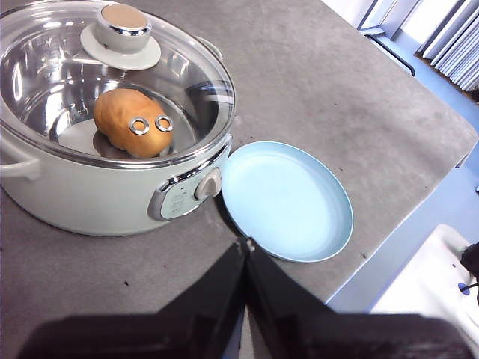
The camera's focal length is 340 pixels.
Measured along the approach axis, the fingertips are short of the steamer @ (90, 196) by 15.6 centimeters.
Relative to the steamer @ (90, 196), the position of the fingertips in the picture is lower.
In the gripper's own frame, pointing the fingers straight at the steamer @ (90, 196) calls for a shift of 13.3 centimeters left and 4.5 centimeters down.
